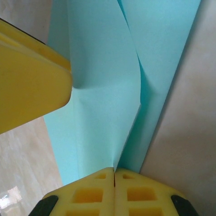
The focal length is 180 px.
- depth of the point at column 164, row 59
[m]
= 0.070
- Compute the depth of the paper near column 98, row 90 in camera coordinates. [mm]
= 92
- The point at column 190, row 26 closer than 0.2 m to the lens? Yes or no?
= yes
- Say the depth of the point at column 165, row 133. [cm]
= 7.4
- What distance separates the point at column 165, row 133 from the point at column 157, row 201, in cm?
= 2.7
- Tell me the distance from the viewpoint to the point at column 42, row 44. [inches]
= 4.1
